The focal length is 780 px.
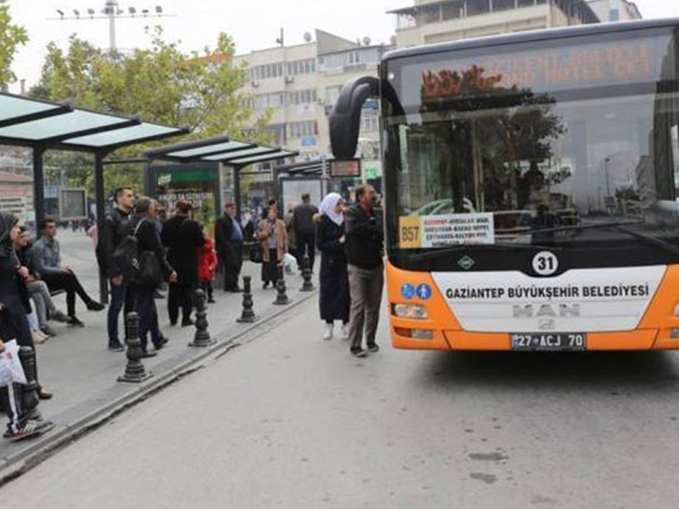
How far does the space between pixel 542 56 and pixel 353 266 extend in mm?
3064

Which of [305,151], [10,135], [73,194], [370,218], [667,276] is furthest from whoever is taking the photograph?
[305,151]

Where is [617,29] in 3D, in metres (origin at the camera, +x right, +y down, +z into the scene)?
(2.19, -1.77, 6.17)

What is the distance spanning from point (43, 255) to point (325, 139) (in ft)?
209

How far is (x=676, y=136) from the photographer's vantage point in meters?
6.08

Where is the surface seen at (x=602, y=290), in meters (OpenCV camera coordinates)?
(2.03, 0.28, 6.04)

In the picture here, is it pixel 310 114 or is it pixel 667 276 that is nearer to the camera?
pixel 667 276

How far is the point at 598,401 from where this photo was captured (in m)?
6.12

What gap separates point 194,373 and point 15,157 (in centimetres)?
809

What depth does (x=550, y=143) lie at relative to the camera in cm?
631

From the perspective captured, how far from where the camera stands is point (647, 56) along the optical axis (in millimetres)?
6076

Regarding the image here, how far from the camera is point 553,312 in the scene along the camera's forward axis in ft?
20.2

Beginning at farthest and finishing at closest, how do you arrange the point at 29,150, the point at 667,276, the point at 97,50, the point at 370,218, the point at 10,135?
1. the point at 97,50
2. the point at 29,150
3. the point at 10,135
4. the point at 370,218
5. the point at 667,276

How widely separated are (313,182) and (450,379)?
1647 cm

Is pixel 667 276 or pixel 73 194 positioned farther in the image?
pixel 73 194

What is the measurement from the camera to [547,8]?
63375 millimetres

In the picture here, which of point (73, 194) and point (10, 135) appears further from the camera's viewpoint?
point (73, 194)

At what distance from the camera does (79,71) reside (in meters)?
26.8

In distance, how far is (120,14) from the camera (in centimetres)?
4840

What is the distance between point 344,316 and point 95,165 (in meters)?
5.92

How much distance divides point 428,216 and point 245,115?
2236 centimetres

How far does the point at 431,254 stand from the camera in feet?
21.2

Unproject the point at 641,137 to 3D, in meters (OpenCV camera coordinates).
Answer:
(2.36, -0.92, 6.13)
